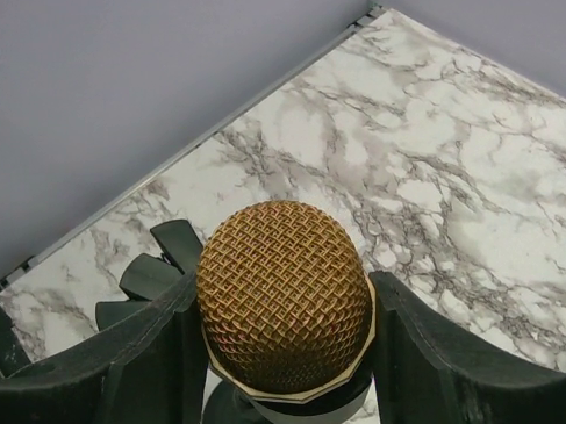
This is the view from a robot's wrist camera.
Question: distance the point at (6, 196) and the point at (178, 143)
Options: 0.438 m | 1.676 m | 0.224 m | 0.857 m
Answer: 0.224 m

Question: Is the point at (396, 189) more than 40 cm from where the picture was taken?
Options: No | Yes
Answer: Yes

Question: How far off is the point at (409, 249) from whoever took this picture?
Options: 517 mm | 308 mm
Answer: 517 mm

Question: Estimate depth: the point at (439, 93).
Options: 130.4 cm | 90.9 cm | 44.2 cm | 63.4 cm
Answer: 63.4 cm

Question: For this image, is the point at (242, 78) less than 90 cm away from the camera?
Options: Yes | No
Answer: Yes

